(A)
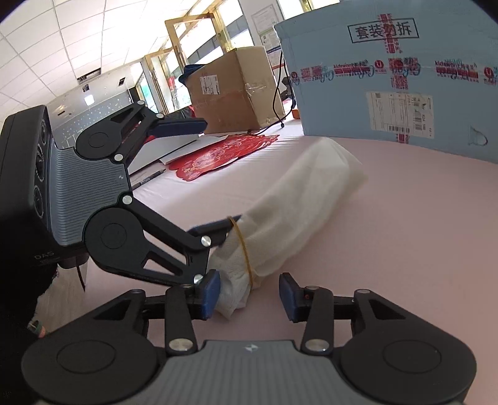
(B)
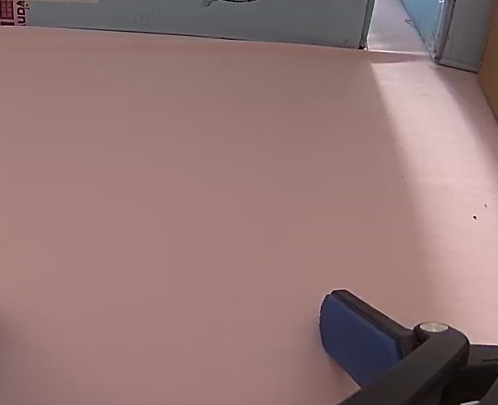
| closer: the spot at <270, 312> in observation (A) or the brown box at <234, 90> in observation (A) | The spot at <270, 312> in observation (A). |
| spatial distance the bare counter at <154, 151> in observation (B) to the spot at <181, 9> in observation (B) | 0.127 m. |
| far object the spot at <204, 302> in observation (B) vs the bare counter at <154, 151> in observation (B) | The bare counter at <154, 151> in observation (B). |
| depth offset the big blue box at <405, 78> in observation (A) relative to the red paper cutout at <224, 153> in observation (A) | -0.287 m. |
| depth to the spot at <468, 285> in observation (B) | 0.177 m. |
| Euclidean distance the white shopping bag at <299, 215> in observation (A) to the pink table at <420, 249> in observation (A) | 0.111 m. |
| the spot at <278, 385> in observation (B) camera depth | 0.140 m. |
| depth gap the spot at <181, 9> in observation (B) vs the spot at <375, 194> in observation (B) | 0.088 m. |
